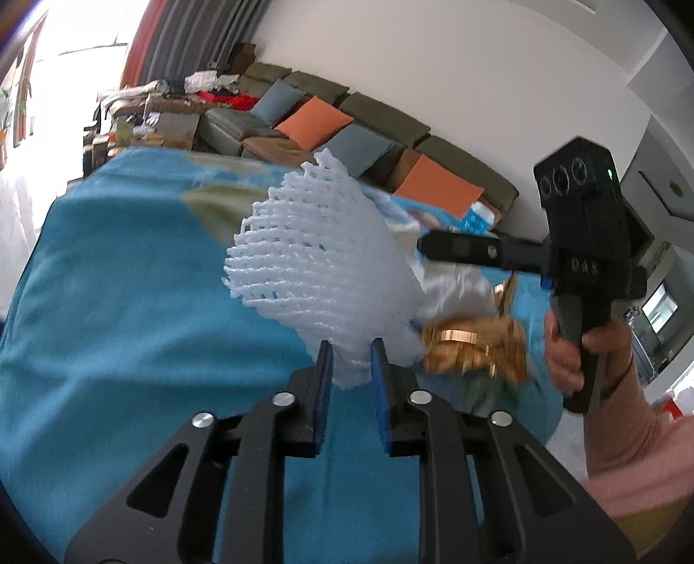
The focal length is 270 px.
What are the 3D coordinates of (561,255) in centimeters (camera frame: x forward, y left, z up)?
(12.7, -13.3, 1.5)

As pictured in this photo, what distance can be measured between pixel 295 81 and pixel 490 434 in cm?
248.5

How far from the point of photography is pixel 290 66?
1.986m

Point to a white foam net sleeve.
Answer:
(317, 269)

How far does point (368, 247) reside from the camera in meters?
0.142

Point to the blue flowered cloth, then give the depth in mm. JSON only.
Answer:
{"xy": [130, 326], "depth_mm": 106}

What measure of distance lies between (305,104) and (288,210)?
6.489 feet

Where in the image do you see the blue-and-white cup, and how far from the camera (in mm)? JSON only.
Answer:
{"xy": [479, 217], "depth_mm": 516}

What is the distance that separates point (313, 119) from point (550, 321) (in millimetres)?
1875

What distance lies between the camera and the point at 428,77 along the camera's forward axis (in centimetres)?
143.0

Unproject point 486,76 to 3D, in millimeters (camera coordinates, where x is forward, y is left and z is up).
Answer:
(1216, -928, 1370)

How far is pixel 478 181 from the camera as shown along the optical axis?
53.24 inches

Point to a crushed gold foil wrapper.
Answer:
(477, 347)

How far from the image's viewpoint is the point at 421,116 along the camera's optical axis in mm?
1564

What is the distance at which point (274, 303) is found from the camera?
5.39 inches

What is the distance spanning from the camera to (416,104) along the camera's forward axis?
155.5cm

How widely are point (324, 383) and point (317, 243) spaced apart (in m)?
0.075

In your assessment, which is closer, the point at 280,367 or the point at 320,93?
the point at 280,367

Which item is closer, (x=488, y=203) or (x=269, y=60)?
(x=488, y=203)

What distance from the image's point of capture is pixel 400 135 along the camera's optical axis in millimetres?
1511

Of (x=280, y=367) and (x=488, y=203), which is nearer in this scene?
(x=280, y=367)
